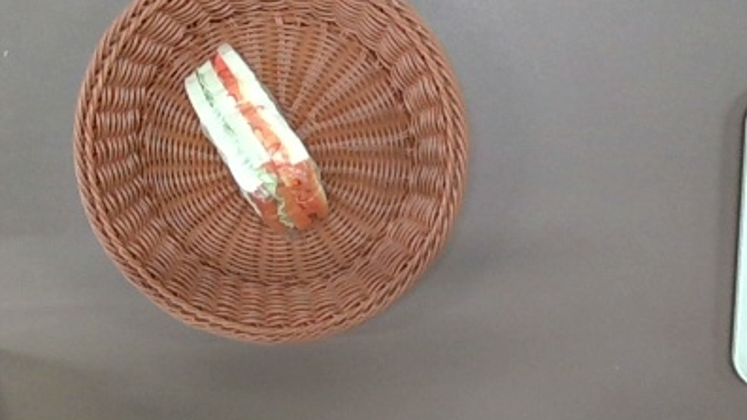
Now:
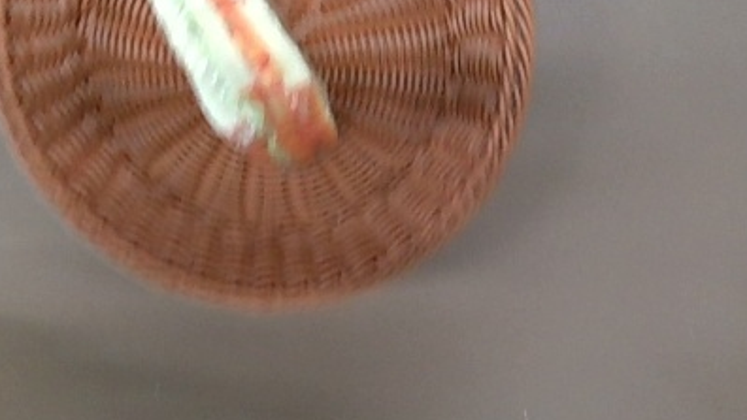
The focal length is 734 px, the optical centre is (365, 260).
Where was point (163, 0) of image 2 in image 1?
[205, 111]
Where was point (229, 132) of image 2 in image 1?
[250, 195]
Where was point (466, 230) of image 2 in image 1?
[430, 286]
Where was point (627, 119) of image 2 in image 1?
[547, 197]
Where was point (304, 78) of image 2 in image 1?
[304, 159]
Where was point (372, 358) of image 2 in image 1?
[359, 395]
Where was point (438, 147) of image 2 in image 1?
[404, 218]
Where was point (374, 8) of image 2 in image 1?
[354, 118]
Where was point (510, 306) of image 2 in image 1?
[469, 348]
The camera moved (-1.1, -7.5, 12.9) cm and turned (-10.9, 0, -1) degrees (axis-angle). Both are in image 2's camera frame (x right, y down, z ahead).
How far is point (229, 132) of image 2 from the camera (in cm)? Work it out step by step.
In image 1: (250, 195)
Lens distortion: small
Without the rotation = (250, 195) rotated by (10.9, 0, 1) degrees = (248, 48)
Parallax in y = 48 − 132 = -84 px
Pixels from centre = 48 − 260 = -212 px
Depth = (focal length × move down − pixels from centre × move ahead) ÷ parallax = (734 × (-7.5) − (-212) × 12.9) ÷ (-84) = (-5505 − (-2734.8)) ÷ (-84) = -2770.2 ÷ (-84) = 33.0 cm
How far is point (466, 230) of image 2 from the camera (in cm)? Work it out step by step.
In image 1: (430, 286)
Lens distortion: small
Without the rotation = (430, 286) rotated by (10.9, 0, 1) degrees = (431, 147)
Parallax in y = 147 − 230 = -83 px
Pixels from centre = 147 − 260 = -113 px
Depth = (focal length × move down − pixels from centre × move ahead) ÷ parallax = (734 × (-7.5) − (-113) × 12.9) ÷ (-83) = (-5505 − (-1457.7)) ÷ (-83) = -4047.3 ÷ (-83) = 48.8 cm
